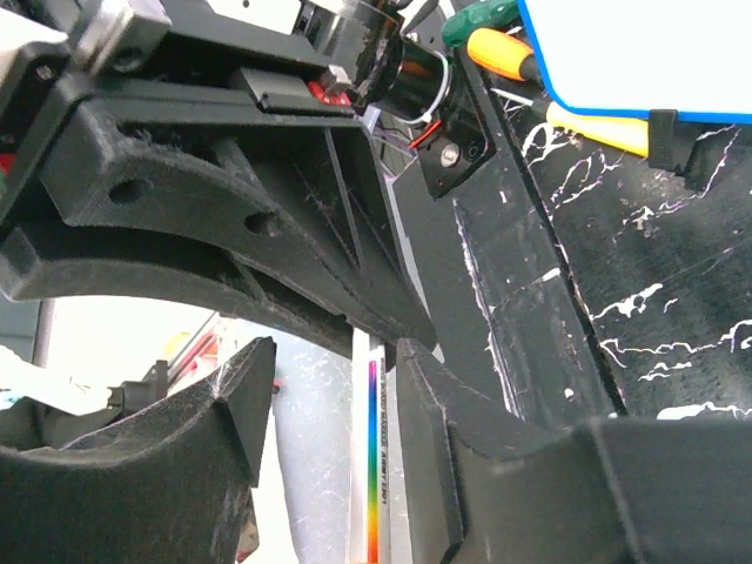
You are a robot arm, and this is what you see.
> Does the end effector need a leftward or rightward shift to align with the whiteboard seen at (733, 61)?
right
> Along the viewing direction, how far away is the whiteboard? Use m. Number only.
0.219
